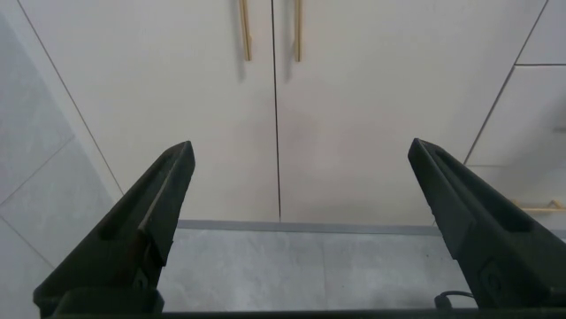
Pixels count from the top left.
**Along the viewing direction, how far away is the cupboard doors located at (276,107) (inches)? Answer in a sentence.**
The cupboard doors located at (276,107) lies at roughly 22.1 inches from the camera.

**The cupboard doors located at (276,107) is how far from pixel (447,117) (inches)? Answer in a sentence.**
Between pixel (447,117) and the cupboard doors located at (276,107), the distance is 13.4 inches.

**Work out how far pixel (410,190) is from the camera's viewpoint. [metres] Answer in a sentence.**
The range from the camera to pixel (410,190) is 0.716 metres.

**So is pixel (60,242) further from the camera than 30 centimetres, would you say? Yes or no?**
yes

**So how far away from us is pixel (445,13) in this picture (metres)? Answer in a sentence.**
From where the picture was taken, pixel (445,13) is about 0.444 metres away.

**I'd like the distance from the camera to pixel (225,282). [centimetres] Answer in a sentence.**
The depth of pixel (225,282) is 77.6 centimetres.

